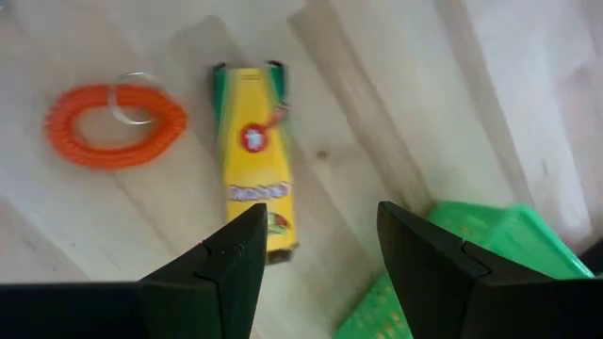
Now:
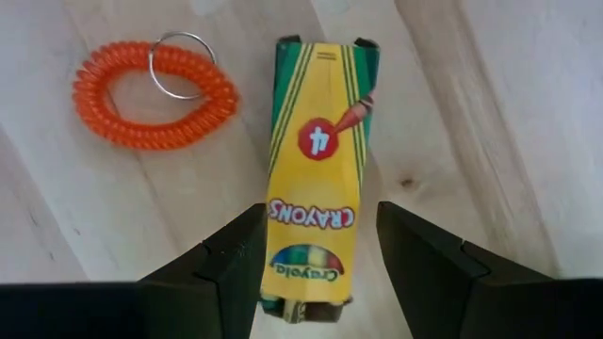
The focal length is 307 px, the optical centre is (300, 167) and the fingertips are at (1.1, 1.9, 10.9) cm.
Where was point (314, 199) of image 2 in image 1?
[258, 181]
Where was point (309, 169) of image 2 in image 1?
[251, 160]
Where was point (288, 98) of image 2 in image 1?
[226, 111]
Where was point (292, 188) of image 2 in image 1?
[242, 176]
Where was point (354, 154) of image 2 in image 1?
[282, 144]
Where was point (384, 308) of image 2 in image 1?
[323, 245]
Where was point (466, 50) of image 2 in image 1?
[348, 57]
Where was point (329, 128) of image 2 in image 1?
[260, 129]
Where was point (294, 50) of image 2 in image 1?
[225, 76]
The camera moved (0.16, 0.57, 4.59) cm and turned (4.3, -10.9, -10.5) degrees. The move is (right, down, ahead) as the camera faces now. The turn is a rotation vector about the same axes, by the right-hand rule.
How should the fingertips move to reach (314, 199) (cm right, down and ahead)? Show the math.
Same point in image 1: (258, 181)
Lens distortion: small
Corrected for the turn = (258, 181) rotated by (-4.3, 10.9, 10.5) degrees = (312, 201)
Disparity in x = 312 - 314 = -2 px, too small to triangulate
Estimated depth ≈ 11.1 cm
Right of the camera = (x - centre x) × depth / focal length = (314 - 300) × 11.1 / 307 = 0.5 cm
Down from the camera = (y - centre y) × depth / focal length = (199 - 167) × 11.1 / 307 = 1.2 cm
From the fingertips = (right, down, depth) - fingertips = (0.5, 1.2, 11.1) - (1.1, 1.9, 10.9) = (-0.6, -0.7, 0.2) cm
If I closed now, would that point be between the fingertips? yes
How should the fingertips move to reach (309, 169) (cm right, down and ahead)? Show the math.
Same point in image 1: (251, 160)
Lens distortion: small
Corrected for the turn = (251, 160) rotated by (-4.3, 10.9, 10.5) degrees = (309, 180)
Disparity in y = 180 - 169 = 11 px
Pixels from centre = 180 - 167 = 13 px
Depth = (focal length × move down - pixels from centre × move ahead) / disparity = (307 × 0.57 - 13 × 4.59) / 11 = (174.99 - 59.67) / 11 = 115.32 / 11 = 10.5 cm
Right of the camera = (x - centre x) × depth / focal length = (309 - 300) × 10.5 / 307 = 0.3 cm
Down from the camera = (y - centre y) × depth / focal length = (169 - 167) × 10.5 / 307 = 0.1 cm
From the fingertips = (right, down, depth) - fingertips = (0.3, 0.1, 10.5) - (1.1, 1.9, 10.9) = (-0.8, -1.8, -0.4) cm
If I closed now, would that point be between the fingertips? maybe
